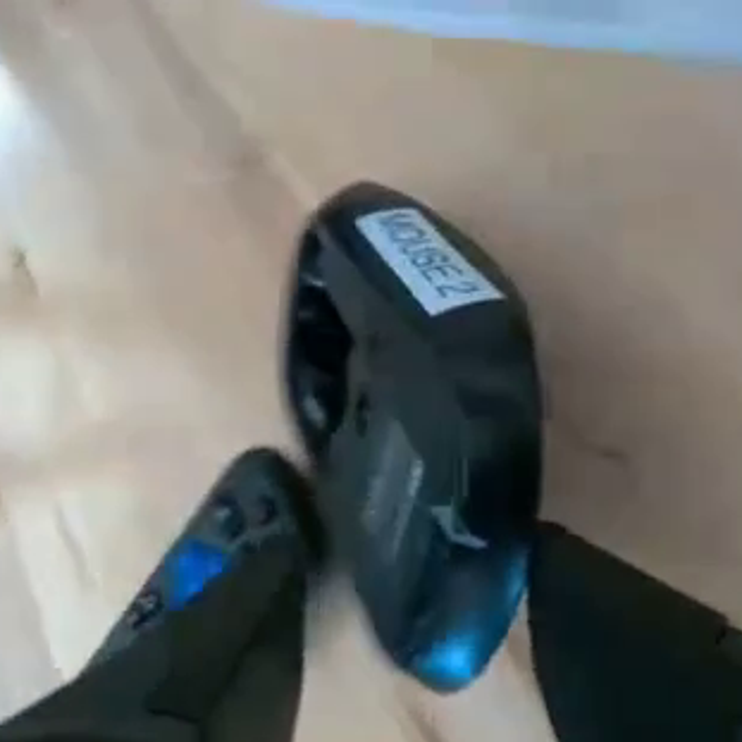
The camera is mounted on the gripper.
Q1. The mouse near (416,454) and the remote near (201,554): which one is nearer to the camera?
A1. the mouse

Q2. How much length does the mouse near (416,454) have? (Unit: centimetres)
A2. 9.2cm

